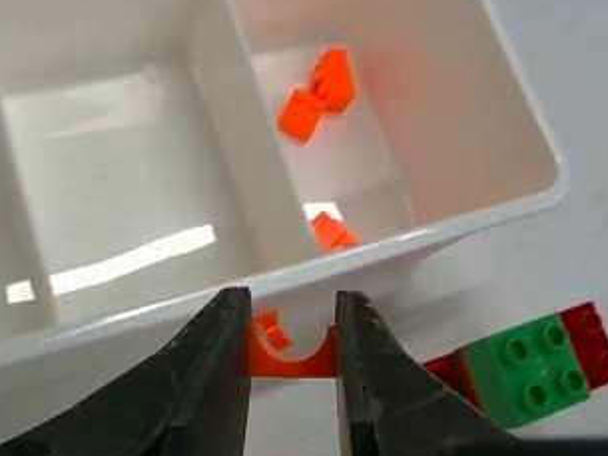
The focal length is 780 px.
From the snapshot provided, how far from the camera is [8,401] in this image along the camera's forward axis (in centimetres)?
28.6

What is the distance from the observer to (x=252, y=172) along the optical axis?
307mm

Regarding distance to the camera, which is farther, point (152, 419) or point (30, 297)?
point (30, 297)

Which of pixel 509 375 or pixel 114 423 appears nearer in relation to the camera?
pixel 114 423

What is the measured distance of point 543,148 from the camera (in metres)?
0.27

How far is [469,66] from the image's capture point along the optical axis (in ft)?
0.98

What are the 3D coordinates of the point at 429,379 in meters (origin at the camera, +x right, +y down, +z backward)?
(0.016, 0.019, -0.099)

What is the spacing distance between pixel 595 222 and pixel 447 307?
0.319 feet

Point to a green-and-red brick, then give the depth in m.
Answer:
[541, 361], 0.262 m

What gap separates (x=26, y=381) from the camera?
265 mm

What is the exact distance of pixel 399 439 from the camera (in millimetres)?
78

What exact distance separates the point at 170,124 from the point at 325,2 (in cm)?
8.8

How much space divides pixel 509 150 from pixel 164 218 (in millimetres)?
139

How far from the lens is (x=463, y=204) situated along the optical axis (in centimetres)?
32.0

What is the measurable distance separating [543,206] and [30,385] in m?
0.19

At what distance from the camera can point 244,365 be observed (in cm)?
13.0

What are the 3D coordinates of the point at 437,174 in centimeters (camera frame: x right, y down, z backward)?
(5.7, -2.3, -33.1)

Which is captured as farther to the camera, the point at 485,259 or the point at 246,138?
the point at 485,259
